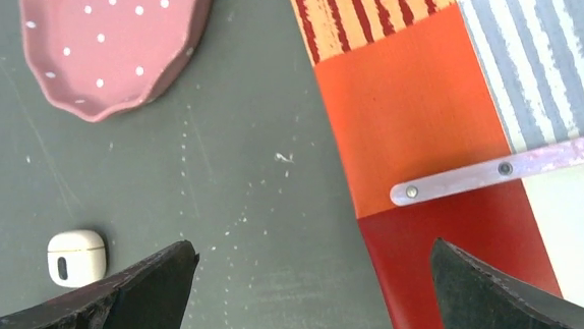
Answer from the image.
Question: Right or left: which way to slide the gripper toward the pink dotted plate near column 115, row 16?
Answer: left

Question: How far is the pink dotted plate from where the picture was taken, in cm?
Answer: 30.4

